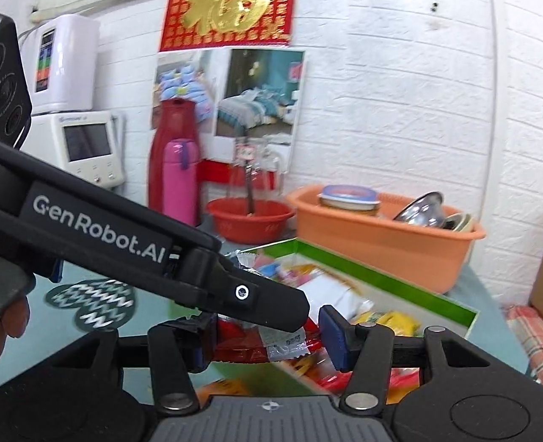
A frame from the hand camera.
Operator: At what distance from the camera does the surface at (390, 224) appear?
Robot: 38.9 centimetres
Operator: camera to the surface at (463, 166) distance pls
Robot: 57.1 centimetres
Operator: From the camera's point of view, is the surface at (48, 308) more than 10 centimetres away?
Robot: yes
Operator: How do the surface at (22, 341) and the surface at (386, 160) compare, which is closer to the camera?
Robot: the surface at (22, 341)
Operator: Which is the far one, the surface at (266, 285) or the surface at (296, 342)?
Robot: the surface at (296, 342)
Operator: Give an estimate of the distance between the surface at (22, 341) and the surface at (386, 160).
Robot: 68.8 centimetres
